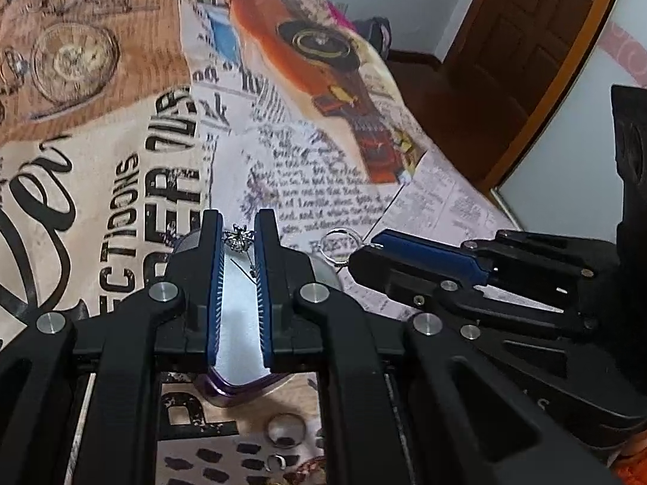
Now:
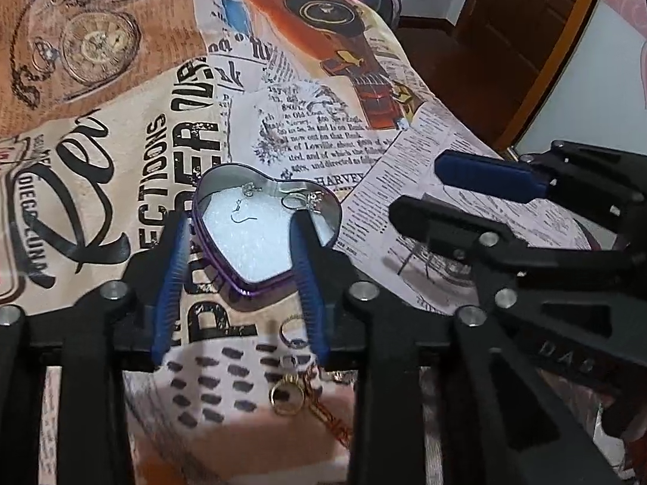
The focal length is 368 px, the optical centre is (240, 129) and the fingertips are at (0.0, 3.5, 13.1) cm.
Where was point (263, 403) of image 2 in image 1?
out of view
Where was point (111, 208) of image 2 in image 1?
[69, 264]
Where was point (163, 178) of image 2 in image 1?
[131, 235]
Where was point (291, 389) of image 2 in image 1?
out of view
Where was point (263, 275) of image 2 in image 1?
[250, 374]
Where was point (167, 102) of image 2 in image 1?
[142, 138]
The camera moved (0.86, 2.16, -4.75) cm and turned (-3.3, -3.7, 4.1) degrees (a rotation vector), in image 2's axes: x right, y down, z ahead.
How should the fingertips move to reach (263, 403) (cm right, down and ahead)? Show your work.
Match in image 1: out of view, so can't triangulate
Depth by eye ≈ 15.3 cm
Right of the camera ≈ 1.2 cm
Down from the camera ≈ 14.4 cm
From the fingertips = (right, down, depth) - fingertips = (1.2, 14.4, 15.3) - (0.0, 3.5, 13.1) = (1.2, 10.9, 2.2) cm
Between the fingers? no
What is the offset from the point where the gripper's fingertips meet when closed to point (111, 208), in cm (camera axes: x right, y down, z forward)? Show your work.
Match in image 1: (69, 264)
Lens distortion: too large to triangulate
Depth by eye ≈ 27.2 cm
Right of the camera ≈ -10.1 cm
Down from the camera ≈ 6.3 cm
From the fingertips = (right, down, depth) - fingertips = (-10.1, 6.3, 27.2) - (0.0, 3.5, 13.1) = (-10.1, 2.8, 14.1) cm
Between the fingers? no
